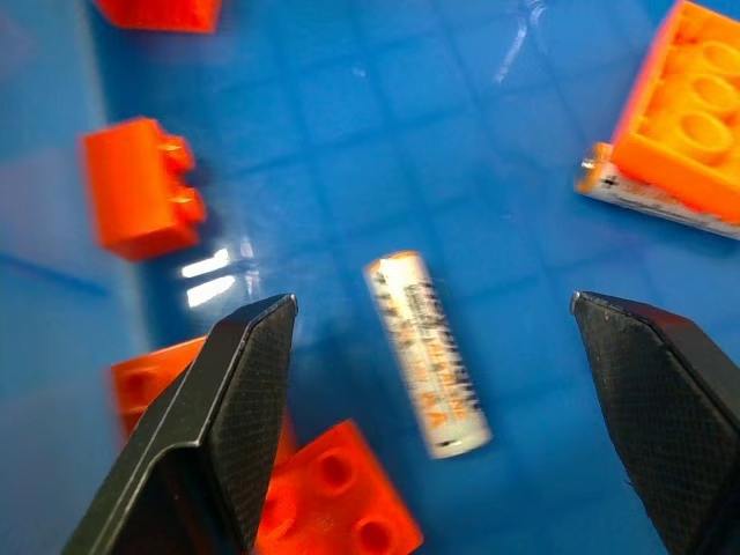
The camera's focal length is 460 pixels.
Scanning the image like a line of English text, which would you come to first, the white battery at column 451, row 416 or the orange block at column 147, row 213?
the orange block
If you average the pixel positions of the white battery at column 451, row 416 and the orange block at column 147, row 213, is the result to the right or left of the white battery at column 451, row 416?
left
